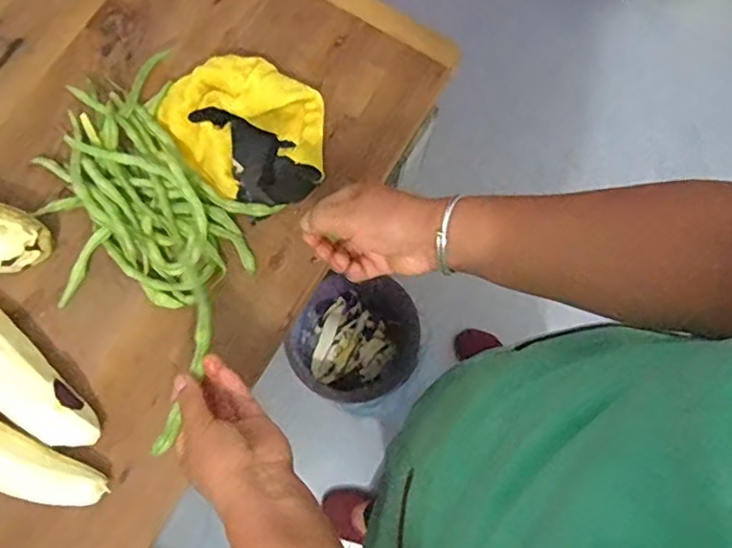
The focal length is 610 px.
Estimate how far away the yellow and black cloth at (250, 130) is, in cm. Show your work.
Opposite edges: (155, 116), (324, 116)
Real span ≈ 16.8 cm
Span in the image = 324 - 155 = 169 px
Depth = focal length * real span / span in the image = 610 * 16.8 / 169 = 60.6 cm
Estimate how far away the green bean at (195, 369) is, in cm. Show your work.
Opposite edges: (193, 264), (157, 456)
Real span ≈ 15.3 cm
Span in the image = sqrt((193 - 157)^2 + (456 - 264)^2) = 195 px
Depth = focal length * real span / span in the image = 610 * 15.3 / 195 = 47.9 cm
